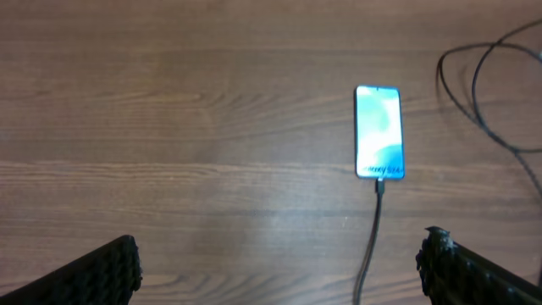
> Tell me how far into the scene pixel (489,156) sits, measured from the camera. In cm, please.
About 44.9 cm.
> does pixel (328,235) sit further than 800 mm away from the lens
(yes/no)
no
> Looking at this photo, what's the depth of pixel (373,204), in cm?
Roughly 42.3 cm from the viewpoint.
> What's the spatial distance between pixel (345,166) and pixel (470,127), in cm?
My estimate is 23.1 cm.
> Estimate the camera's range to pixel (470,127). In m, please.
Estimated at 0.462 m.
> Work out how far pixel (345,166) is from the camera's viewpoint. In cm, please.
Estimated at 43.8 cm.
